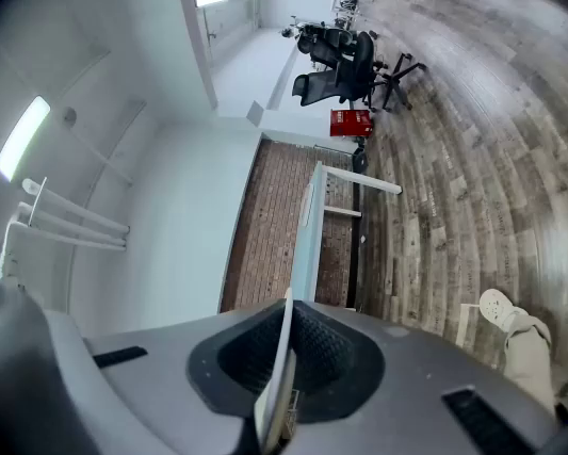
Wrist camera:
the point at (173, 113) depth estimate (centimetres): 191
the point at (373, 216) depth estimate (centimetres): 162
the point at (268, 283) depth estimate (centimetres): 171
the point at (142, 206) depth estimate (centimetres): 175
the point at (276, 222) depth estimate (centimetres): 189
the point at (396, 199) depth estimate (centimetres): 125
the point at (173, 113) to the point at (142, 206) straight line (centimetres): 150
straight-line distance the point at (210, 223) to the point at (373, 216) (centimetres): 181
